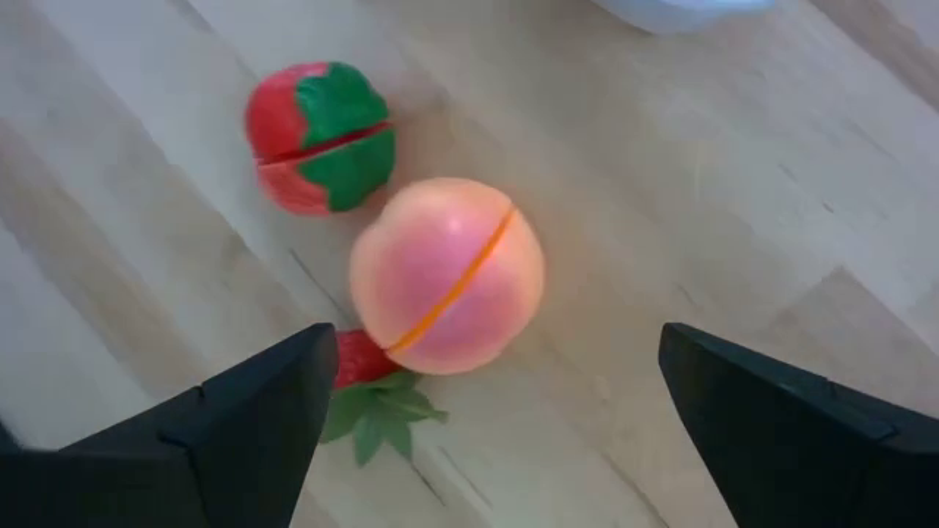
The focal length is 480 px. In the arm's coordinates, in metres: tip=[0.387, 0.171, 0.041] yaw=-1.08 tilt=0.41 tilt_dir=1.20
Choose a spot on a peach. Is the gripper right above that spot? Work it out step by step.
Peach: at (446, 276)
Spot straight below the gripper: (523, 330)
Gap right in the picture ≈ -0.016 m
Gap up in the picture ≈ 0.015 m
Picture right, in the arm's axes = (cos(yaw), sin(yaw)) = (cos(-1.08), sin(-1.08)) = (0.471, -0.882)
Picture up, in the arm's axes = (-sin(yaw), cos(yaw)) = (0.882, 0.471)
Move = gap right × picture right + gap up × picture up = -0.016 × (0.471, -0.882) + 0.015 × (0.882, 0.471) = (0.006, 0.021) m
New position = tip + move = (0.387, 0.171) + (0.006, 0.021) = (0.393, 0.192) m
Length of the move = √(0.006² + 0.021²) = 0.022 m
Lined up (within 0.02 m)? 0.022 ≥ 0.02, so no
